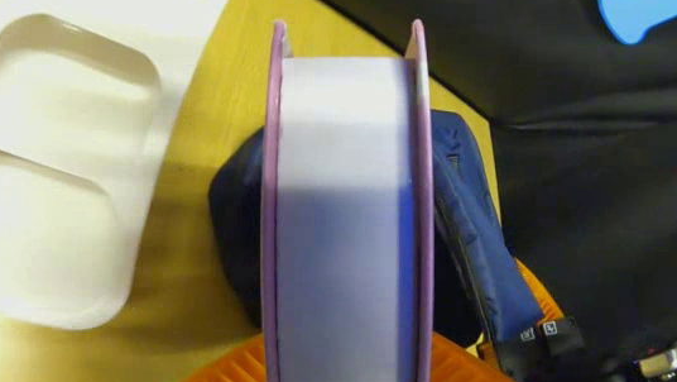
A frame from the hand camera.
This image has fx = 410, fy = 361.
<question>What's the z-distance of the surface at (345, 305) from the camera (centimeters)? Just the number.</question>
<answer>8.4</answer>
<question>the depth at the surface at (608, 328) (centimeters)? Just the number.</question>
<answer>77.1</answer>
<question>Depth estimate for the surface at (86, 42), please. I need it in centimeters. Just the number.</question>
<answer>15.7</answer>
